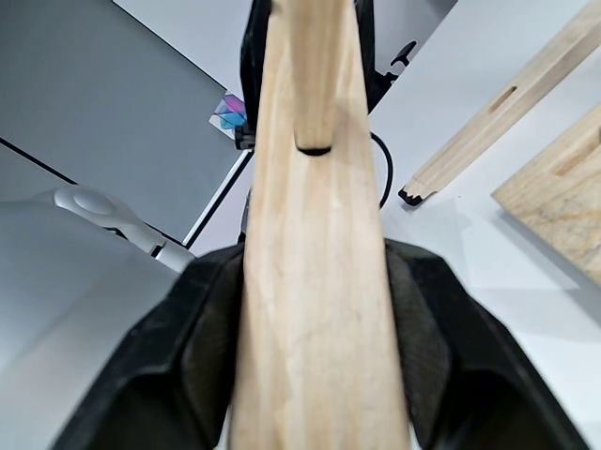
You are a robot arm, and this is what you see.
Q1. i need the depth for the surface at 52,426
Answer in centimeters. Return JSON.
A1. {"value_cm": 14.3}

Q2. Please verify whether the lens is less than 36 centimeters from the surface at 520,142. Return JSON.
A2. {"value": true}

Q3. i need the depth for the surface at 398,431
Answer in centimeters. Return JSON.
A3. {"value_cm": 6.2}

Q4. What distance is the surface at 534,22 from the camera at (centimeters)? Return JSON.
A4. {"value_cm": 33.9}

